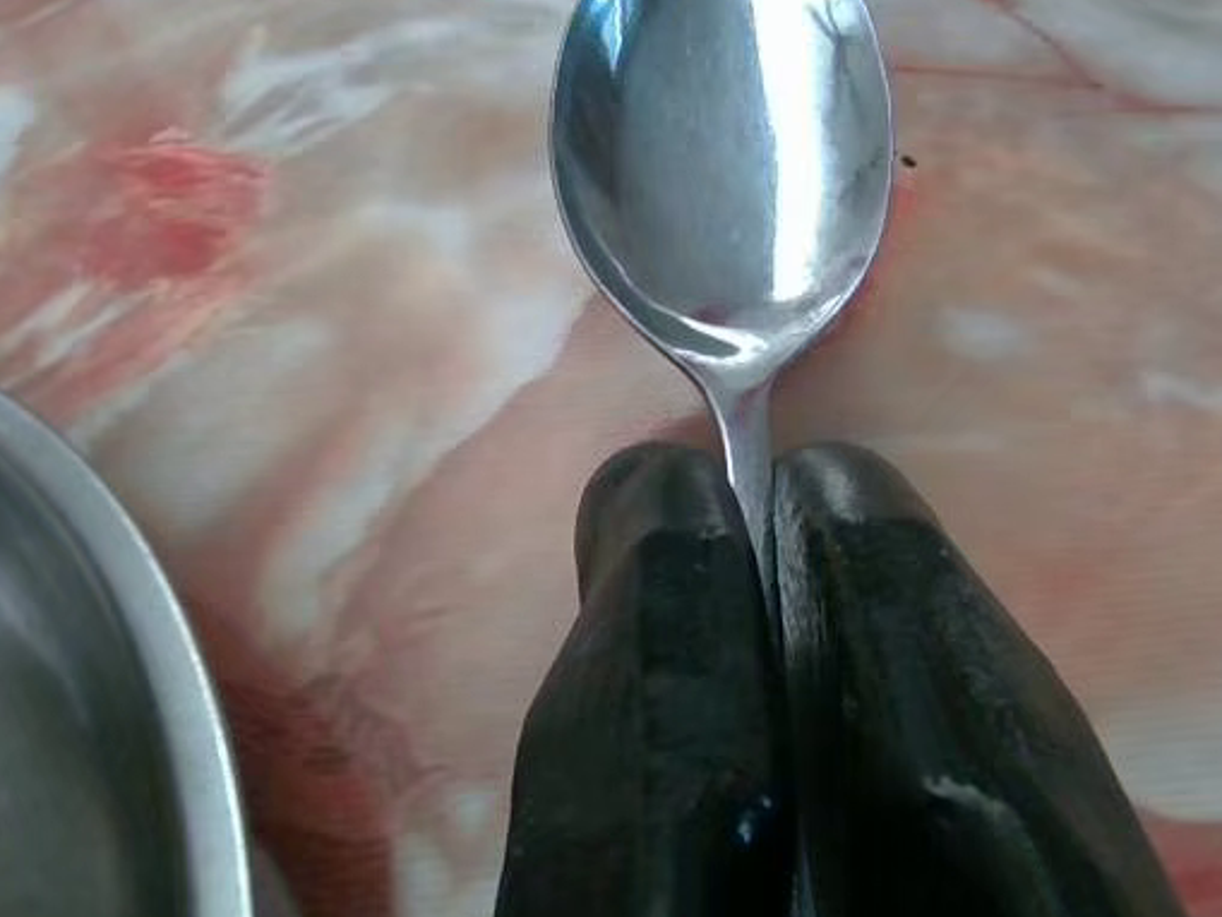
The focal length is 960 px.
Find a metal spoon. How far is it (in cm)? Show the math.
Pixel: (723, 138)
Edges: (582, 258), (870, 258)
Span in pixels = 870 - 582 = 288 px
Real span: about 3.8 cm
Depth = focal length * real span / span in pixels = 960 * 3.8 / 288 = 12.7 cm
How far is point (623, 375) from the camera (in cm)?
14.1
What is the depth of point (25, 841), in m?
0.109
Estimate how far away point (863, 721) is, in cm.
6.1
